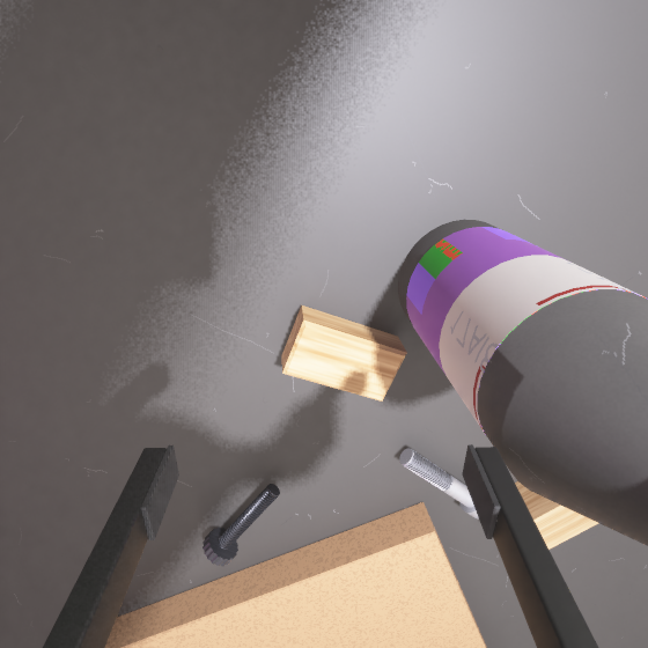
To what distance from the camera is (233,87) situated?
0.160 meters

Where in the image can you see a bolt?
(225,539)

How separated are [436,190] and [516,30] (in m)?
0.061

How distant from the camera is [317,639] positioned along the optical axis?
0.266 metres

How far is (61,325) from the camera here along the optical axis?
191 mm

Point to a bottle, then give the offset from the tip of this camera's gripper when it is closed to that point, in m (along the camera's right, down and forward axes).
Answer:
(540, 365), offset (0.050, -0.024, -0.010)

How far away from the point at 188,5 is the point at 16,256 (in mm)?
116

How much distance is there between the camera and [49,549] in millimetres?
244

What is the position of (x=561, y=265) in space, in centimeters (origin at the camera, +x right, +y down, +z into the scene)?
(6.9, -1.7, 12.8)

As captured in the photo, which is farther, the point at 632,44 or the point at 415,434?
the point at 415,434

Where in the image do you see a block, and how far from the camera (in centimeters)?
[341, 354], 18.9 centimeters

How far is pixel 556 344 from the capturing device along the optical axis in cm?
9.9

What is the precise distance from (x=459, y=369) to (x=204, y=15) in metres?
0.146

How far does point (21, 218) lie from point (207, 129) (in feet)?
0.267

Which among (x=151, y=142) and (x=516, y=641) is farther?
(x=516, y=641)

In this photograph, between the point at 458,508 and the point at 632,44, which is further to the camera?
the point at 458,508

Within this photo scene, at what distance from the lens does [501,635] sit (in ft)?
1.056

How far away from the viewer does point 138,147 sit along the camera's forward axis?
0.165 m

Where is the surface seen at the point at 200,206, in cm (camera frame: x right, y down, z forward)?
(-4.9, -4.7, 17.6)

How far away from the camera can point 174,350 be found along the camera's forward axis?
0.201 metres
